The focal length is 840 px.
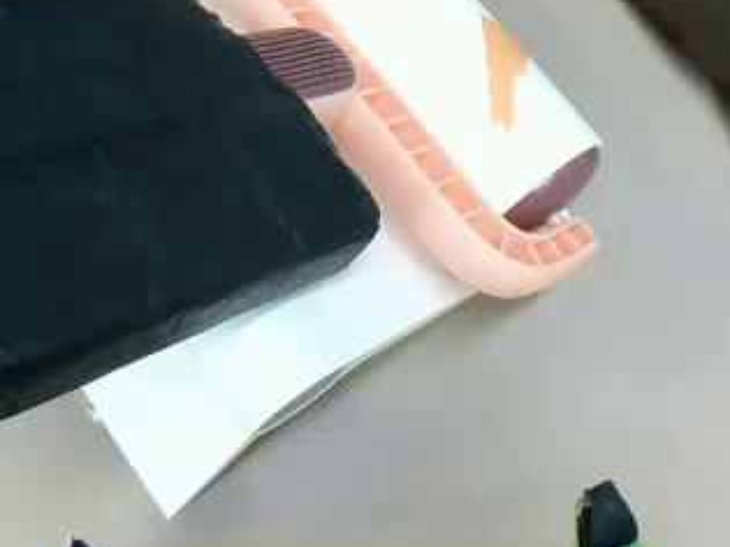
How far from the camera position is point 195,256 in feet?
0.419

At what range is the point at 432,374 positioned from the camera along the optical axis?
0.239 metres

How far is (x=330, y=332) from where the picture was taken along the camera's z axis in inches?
6.68

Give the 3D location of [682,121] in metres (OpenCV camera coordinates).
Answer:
(0.099, -0.046, 0.246)

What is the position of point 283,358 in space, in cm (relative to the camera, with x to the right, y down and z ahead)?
(-1.6, 1.7, 16.4)

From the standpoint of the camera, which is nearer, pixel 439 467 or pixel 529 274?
pixel 529 274

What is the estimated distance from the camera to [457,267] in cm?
18.8

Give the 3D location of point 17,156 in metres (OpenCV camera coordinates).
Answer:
(-0.052, -0.018, 0.117)

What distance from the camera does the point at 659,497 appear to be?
0.230m

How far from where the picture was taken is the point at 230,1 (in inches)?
7.97

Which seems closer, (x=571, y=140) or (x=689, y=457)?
(x=571, y=140)

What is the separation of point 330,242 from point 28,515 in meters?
0.155

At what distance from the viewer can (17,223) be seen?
11.2 cm

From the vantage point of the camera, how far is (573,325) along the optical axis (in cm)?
23.9

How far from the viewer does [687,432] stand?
9.15 inches

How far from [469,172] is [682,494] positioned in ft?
0.386

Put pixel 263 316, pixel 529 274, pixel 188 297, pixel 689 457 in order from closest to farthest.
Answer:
pixel 188 297 < pixel 263 316 < pixel 529 274 < pixel 689 457

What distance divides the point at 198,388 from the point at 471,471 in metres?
0.084

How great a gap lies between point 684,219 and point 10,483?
0.221 m

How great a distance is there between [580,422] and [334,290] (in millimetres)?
100

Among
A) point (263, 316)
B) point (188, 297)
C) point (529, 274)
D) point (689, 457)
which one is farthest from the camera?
point (689, 457)
